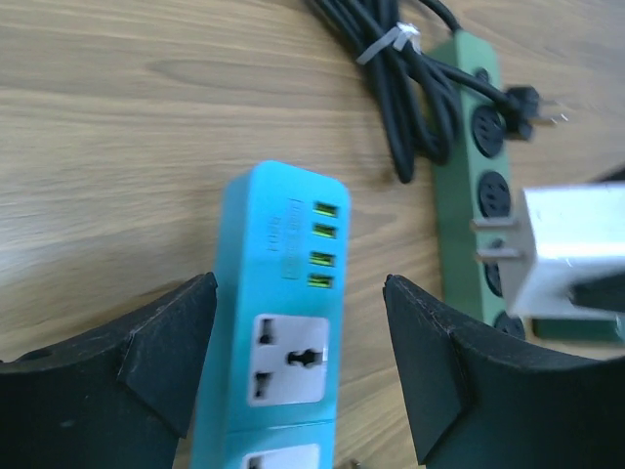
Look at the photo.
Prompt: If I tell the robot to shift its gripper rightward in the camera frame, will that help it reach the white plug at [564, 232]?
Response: Yes.

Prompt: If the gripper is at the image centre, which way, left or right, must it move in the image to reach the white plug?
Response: Right.

